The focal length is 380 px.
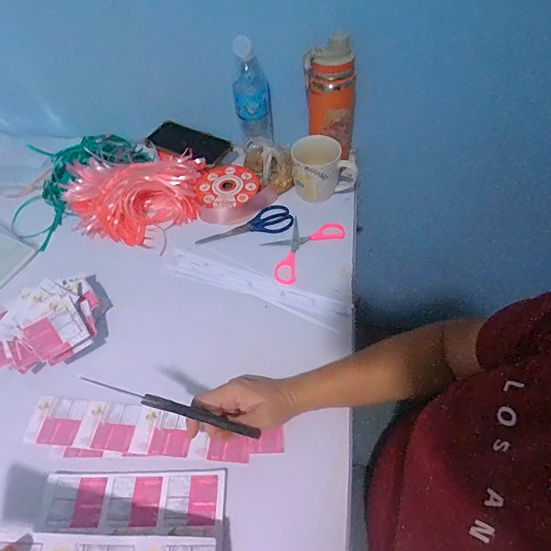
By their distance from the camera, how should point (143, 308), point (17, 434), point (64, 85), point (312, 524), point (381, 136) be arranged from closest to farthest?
point (312, 524)
point (17, 434)
point (143, 308)
point (381, 136)
point (64, 85)

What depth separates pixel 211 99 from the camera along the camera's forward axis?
2.349ft

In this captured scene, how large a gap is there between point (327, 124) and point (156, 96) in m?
0.339

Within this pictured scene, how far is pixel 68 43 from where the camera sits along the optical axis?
71.7cm

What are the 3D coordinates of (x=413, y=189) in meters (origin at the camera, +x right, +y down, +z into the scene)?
(0.268, -0.168, 0.748)

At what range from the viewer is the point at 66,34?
0.706 m

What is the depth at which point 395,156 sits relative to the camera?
72.2 centimetres

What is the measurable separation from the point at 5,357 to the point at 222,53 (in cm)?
56.7

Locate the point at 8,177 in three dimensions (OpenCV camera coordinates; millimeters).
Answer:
(-557, -205, 800)

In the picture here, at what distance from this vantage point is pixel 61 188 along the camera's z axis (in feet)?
2.323

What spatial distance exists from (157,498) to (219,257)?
35.1 centimetres

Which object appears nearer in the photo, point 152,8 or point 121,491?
point 121,491

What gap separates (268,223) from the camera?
671 mm

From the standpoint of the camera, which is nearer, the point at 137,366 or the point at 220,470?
the point at 220,470

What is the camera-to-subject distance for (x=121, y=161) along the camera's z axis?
2.573 ft

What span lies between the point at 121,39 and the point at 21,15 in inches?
8.11

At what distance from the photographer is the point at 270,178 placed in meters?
0.696

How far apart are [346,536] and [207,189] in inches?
21.52

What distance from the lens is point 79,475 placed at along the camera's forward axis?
45.8cm

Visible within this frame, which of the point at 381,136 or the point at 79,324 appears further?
the point at 381,136

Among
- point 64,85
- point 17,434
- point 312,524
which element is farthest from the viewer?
point 64,85

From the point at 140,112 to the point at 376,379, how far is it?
68.5 cm

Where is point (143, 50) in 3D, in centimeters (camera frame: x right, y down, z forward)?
(-23.5, -40.1, 68.4)
